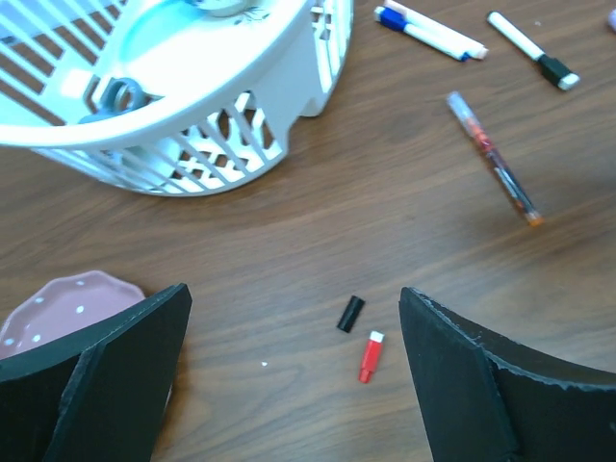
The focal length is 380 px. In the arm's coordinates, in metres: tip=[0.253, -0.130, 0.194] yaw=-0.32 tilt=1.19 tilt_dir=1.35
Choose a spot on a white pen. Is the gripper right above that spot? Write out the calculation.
White pen: at (390, 18)
Spot straight below the gripper: (348, 332)
Offset right in the image ≈ 0.055 m
Offset up in the image ≈ 0.314 m
Image right, in the arm's axes = (cos(yaw), sin(yaw)) = (cos(-0.32), sin(-0.32)) = (0.949, -0.315)
Image up, in the arm's axes = (-sin(yaw), cos(yaw)) = (0.315, 0.949)
Move = offset right * image right + offset up * image up = 0.055 * (0.949, -0.315) + 0.314 * (0.315, 0.949) = (0.151, 0.281) m
New position = tip + move = (0.253, -0.130) + (0.151, 0.281) = (0.404, 0.151) m
Length of the move = sqrt(0.151^2 + 0.281^2) = 0.319 m
Lined up (within 0.02 m)? 0.319 >= 0.02, so no
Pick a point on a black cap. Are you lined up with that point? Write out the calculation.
Black cap: at (356, 303)
Spot straight below the gripper: (348, 332)
Offset right in the image ≈ 0.008 m
Offset up in the image ≈ 0.023 m
Image right, in the arm's axes = (cos(yaw), sin(yaw)) = (cos(-0.32), sin(-0.32)) = (0.949, -0.315)
Image up, in the arm's axes = (-sin(yaw), cos(yaw)) = (0.315, 0.949)
Move = offset right * image right + offset up * image up = 0.008 * (0.949, -0.315) + 0.023 * (0.315, 0.949) = (0.015, 0.019) m
New position = tip + move = (0.253, -0.130) + (0.015, 0.019) = (0.268, -0.111) m
Length of the move = sqrt(0.015^2 + 0.019^2) = 0.024 m
Lined up (within 0.02 m)? 0.024 >= 0.02, so no
